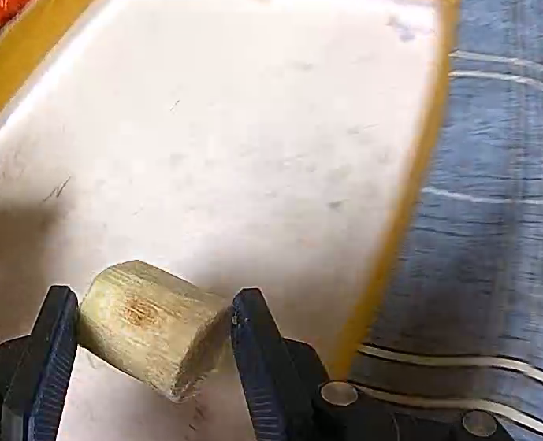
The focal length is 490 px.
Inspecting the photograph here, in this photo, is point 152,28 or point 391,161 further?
point 152,28

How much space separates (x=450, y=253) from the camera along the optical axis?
0.177 meters

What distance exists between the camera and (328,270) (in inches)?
7.10

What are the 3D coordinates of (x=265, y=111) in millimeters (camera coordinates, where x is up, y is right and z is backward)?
(51, -2, -224)

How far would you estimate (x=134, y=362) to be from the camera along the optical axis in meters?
0.103

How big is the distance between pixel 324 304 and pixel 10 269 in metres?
0.141

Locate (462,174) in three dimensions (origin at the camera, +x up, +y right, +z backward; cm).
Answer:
(1.7, 8.1, -19.3)

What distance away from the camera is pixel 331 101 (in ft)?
0.725

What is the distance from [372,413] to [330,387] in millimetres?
10

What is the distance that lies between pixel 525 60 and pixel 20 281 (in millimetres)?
268

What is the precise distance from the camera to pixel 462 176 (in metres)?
0.192

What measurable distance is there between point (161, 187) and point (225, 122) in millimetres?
44

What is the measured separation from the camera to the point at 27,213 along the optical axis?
21.4cm

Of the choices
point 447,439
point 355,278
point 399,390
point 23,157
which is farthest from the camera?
point 23,157

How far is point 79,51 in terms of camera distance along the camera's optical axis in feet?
0.896

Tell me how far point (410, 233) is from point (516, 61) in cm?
11.4

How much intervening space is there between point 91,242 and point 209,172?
6.1 cm

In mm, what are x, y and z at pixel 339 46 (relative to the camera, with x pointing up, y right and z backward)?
(88, 38, -238)

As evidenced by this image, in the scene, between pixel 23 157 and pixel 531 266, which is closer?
pixel 531 266

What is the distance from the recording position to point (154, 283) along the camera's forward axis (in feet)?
0.367

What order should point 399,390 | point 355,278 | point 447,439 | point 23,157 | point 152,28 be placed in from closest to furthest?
point 447,439
point 399,390
point 355,278
point 23,157
point 152,28

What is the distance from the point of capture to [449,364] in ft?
0.501

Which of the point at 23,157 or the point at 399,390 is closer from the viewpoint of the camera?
the point at 399,390
